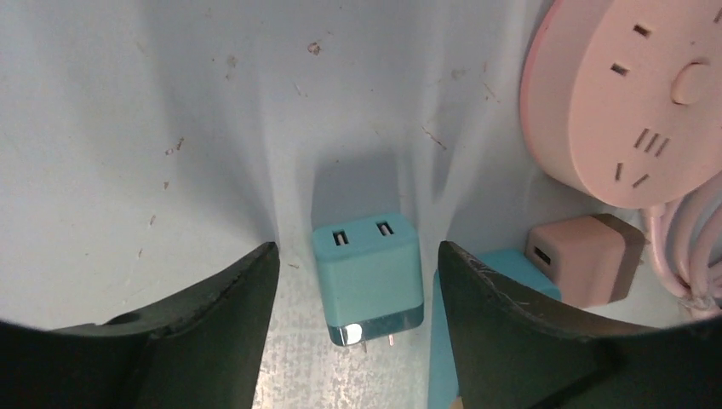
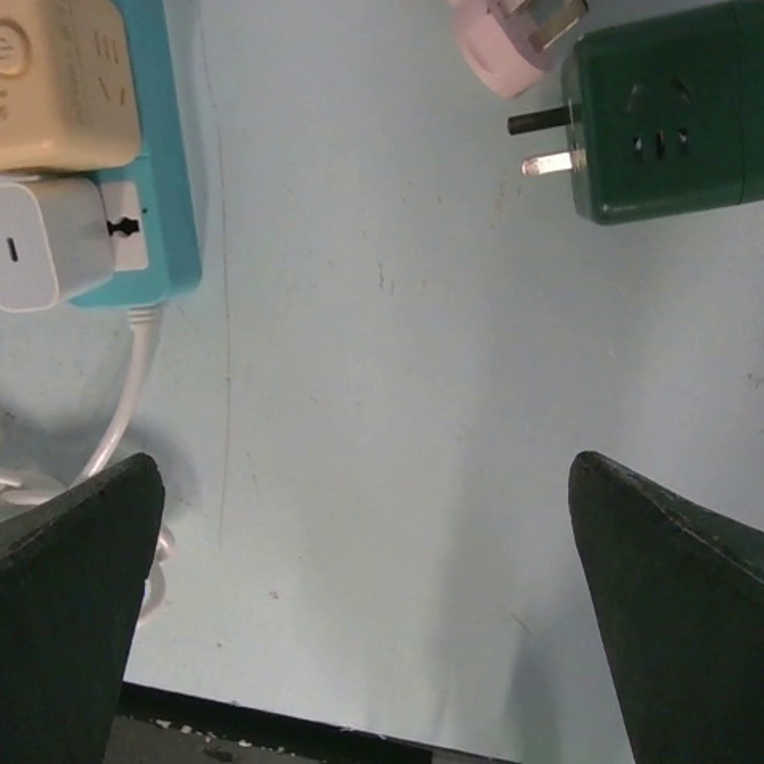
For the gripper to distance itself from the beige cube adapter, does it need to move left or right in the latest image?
right

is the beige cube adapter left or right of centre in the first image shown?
right

